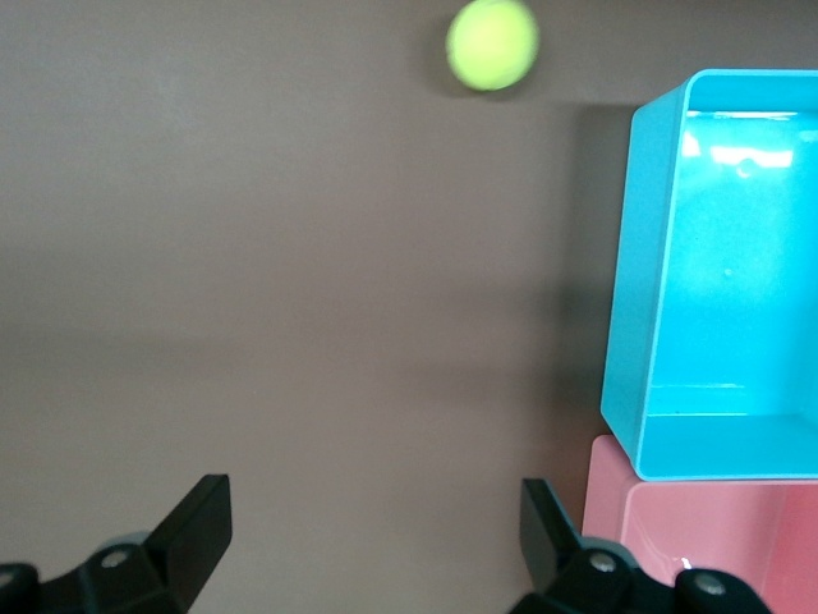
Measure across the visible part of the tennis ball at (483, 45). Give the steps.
Actual size ≈ 7.4 cm
Edges: (446, 45), (537, 45)
Apparent size = 537 − 446 = 91 px
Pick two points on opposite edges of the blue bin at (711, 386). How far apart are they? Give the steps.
Actual size ≈ 31.9 cm
Edges: (709, 70), (709, 479)
Apparent size = 479 − 70 = 409 px
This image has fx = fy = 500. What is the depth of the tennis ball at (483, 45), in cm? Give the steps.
Depth = focal length × actual size / apparent size = 500 × 7.4 / 91 = 40.7 cm
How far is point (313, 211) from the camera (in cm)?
44.1
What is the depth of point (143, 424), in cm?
48.4
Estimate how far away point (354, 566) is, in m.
0.533
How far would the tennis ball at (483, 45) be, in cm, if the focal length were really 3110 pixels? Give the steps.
Depth = focal length × actual size / apparent size = 3110 × 7.4 / 91 = 252.9 cm
